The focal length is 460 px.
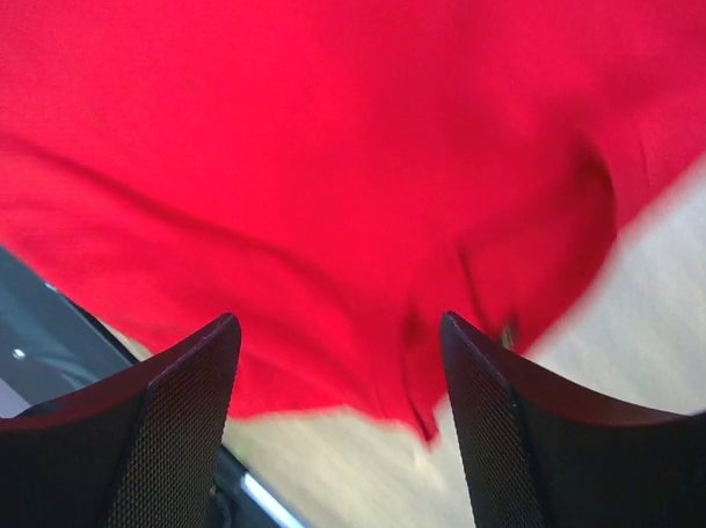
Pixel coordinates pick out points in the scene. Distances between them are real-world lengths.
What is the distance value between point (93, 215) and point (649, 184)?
12.69 inches

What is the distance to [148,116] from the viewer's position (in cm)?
26.3

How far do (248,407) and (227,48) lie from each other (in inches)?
9.10

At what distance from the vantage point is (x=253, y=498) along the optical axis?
14.00 inches

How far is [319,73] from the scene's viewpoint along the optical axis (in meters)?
0.228

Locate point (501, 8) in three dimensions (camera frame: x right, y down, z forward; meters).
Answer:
(0.065, -0.112, 0.196)

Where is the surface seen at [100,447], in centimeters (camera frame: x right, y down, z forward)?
(-3.8, 2.8, 6.9)

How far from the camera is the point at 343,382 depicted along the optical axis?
291 millimetres

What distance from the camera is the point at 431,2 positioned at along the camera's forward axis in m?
0.203

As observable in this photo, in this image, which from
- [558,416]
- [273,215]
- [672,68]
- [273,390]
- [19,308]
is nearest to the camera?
[558,416]

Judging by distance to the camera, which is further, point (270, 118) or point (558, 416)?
point (270, 118)

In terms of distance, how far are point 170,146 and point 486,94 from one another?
0.583ft

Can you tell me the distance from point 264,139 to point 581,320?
0.194 metres

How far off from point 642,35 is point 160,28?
233 millimetres

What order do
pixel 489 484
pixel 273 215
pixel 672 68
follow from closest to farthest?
pixel 489 484 → pixel 672 68 → pixel 273 215

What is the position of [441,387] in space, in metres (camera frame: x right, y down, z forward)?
(0.053, 0.074, 0.273)

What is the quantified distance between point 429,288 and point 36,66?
0.269 m

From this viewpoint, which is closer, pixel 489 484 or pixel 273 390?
pixel 489 484

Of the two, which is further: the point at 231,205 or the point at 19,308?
the point at 19,308

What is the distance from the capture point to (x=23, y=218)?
31.9 cm

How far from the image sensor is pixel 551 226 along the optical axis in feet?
0.736

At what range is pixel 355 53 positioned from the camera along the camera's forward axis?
0.220 metres

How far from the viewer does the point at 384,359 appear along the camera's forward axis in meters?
0.277
